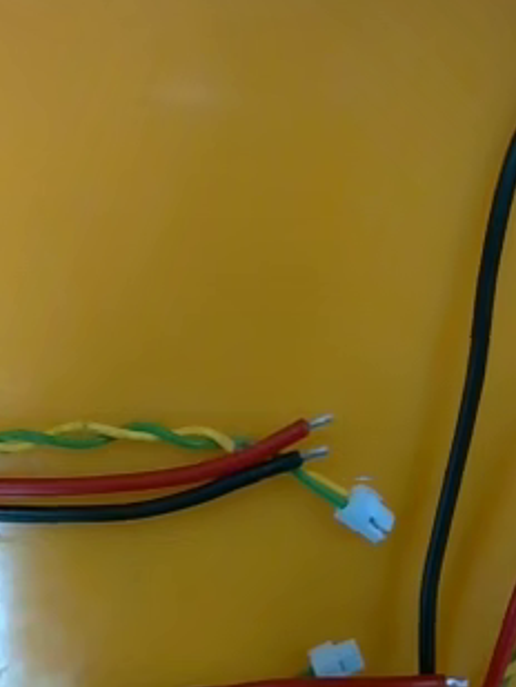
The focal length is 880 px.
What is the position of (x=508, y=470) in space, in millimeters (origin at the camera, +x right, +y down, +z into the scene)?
(28, 14, 97)

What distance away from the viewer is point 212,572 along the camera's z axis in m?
0.099

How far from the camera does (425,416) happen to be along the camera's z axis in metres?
0.096

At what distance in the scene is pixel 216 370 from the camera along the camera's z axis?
0.312 feet

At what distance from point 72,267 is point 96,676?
0.048 metres

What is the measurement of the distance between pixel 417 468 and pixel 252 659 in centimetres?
3.1

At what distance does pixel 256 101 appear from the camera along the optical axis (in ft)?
0.295

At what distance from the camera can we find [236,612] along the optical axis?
0.329 feet

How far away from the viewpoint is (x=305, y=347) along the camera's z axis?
0.094 m

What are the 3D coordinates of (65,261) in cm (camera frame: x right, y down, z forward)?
(-2.0, -0.8, 9.3)

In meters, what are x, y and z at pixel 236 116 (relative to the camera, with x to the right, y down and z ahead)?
(-0.002, -0.022, 0.090)

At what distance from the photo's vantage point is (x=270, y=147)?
9.1cm

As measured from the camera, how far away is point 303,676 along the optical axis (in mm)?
101

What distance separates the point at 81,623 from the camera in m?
0.101

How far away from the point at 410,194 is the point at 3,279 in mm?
42

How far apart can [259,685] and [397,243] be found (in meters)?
0.052
